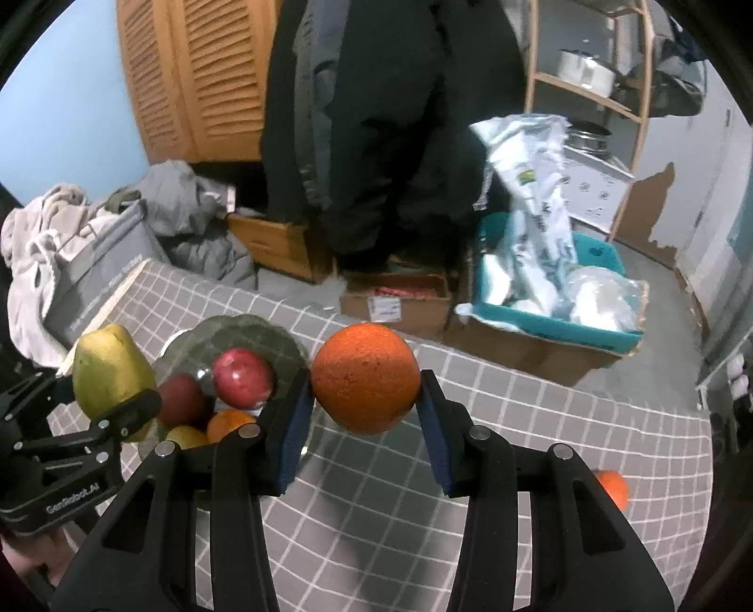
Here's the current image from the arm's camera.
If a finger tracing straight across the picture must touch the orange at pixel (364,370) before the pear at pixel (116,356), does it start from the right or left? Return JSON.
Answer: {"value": "right"}
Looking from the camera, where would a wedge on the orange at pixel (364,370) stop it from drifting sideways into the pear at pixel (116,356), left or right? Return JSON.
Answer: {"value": "left"}
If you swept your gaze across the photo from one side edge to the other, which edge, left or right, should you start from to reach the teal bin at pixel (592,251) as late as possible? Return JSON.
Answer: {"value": "left"}
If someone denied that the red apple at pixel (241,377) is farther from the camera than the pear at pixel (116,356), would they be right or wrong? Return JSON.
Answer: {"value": "wrong"}
